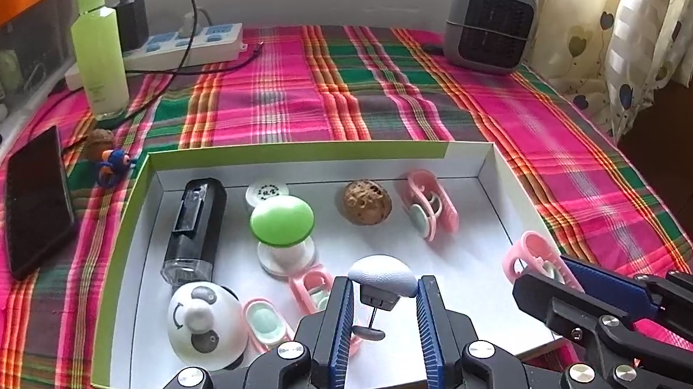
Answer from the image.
If the left arm grips the grey heater across its width and the right arm grips the walnut the same way, which arm's gripper is open wider, left arm or right arm?
left arm
Suppose the panda ball is dragged straight away from the walnut. Which way does it move in the camera's view, right or left?
left
If the panda ball were turned to face the grey heater, would it be facing to the left or right in the photo?
right
Relative to the power strip, is steering to the right a move away from or toward it?
away from
In the camera image, is it false that the grey heater isn't on the walnut's right?
yes
If arms enter from the left and right edges of the photo and the nearer arm always does the grasp, should the right arm take the black cylinder located at (195, 229)?
no
